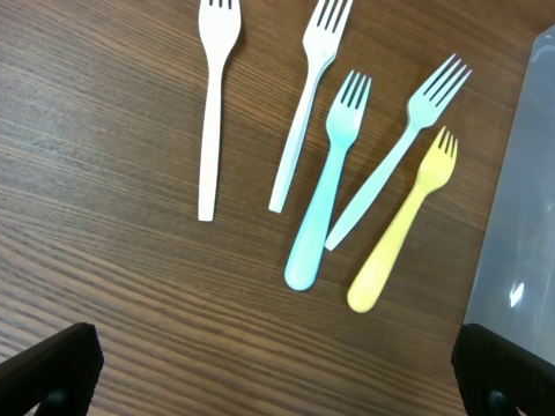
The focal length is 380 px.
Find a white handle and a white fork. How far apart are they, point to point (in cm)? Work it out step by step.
White handle: at (212, 121), depth ≈ 24.8 cm
White fork: at (219, 21), depth ≈ 24.6 cm
Offset across the image ≈ 6.6 cm
Depth offset = 24.8 − 24.6 = 0.2 cm
Straight-line distance = √(offset across the image² + depth offset²) = √(6.6² + 0.2²) = 6.6 cm
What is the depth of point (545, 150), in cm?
32.6
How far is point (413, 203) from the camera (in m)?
0.284
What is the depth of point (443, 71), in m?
0.303
